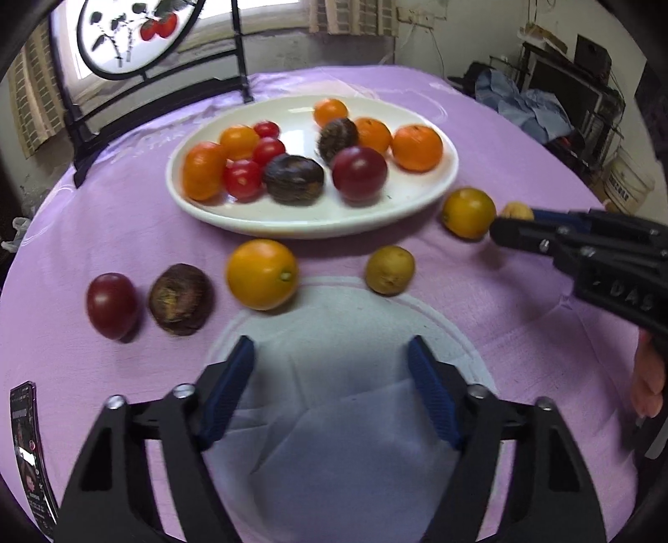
Depth to the point at x=511, y=228, please. Approx. 4.4 inches.
Depth to the point at x=185, y=395, please. Approx. 2.7 inches.
Depth to the point at x=353, y=289, please. Approx. 5.8 inches.
Depth to the point at x=402, y=266, please. Approx. 5.1 inches.
Depth to the point at x=169, y=110, please. Approx. 12.3 inches.
